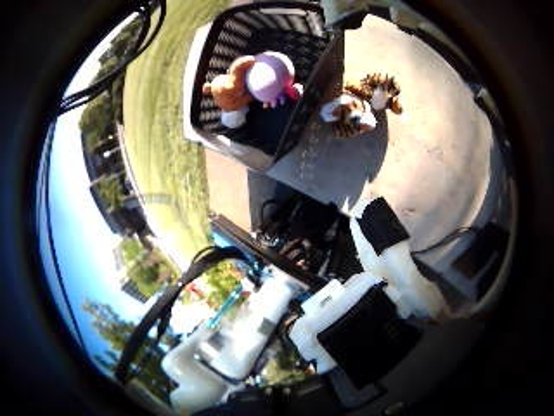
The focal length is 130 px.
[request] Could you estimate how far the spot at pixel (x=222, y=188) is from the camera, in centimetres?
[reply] 151.0
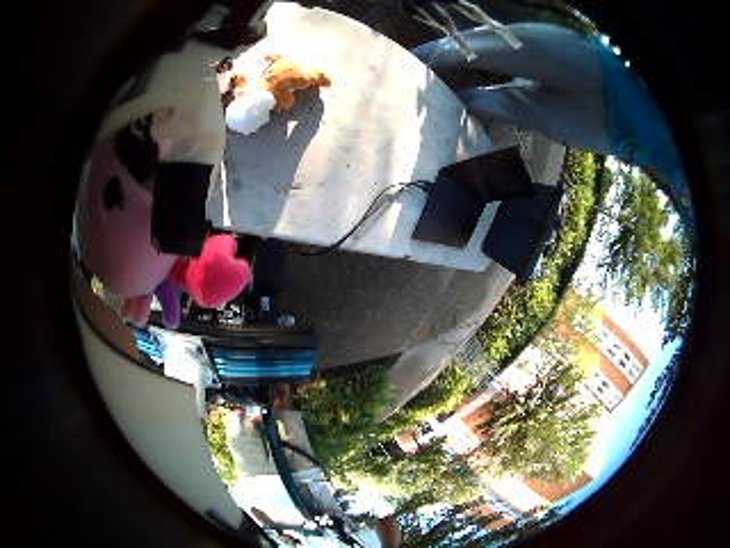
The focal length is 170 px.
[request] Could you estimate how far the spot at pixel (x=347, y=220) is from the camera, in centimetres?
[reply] 43.8
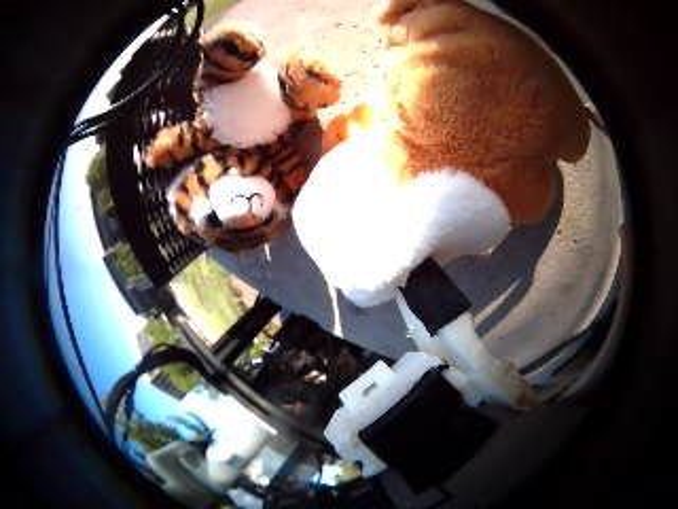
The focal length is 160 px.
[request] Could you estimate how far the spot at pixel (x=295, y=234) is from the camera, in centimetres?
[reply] 16.9
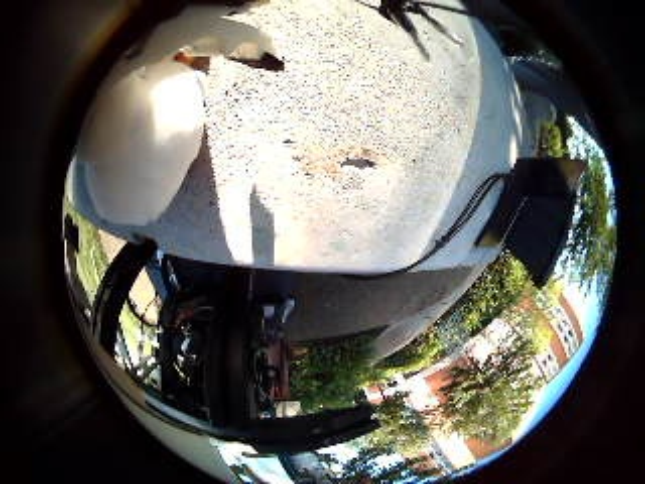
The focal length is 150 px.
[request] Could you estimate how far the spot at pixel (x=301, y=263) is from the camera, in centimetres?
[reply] 15.3
